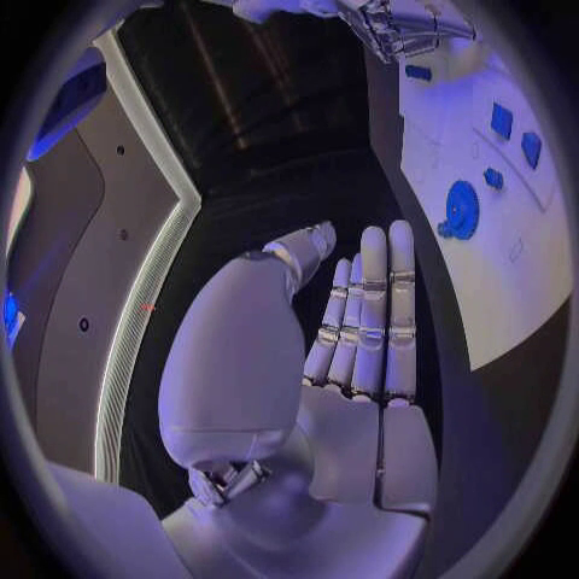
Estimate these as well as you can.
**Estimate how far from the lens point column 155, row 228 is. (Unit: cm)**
123.3 centimetres.

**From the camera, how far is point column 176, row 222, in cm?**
Looks like 132.4 centimetres.

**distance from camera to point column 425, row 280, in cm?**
Somewhere near 28.5 centimetres.

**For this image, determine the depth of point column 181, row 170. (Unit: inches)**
Somewhere near 53.7 inches.

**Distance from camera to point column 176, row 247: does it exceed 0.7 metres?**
Yes.

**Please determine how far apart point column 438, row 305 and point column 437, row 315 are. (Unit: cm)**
That's roughly 1.7 centimetres.

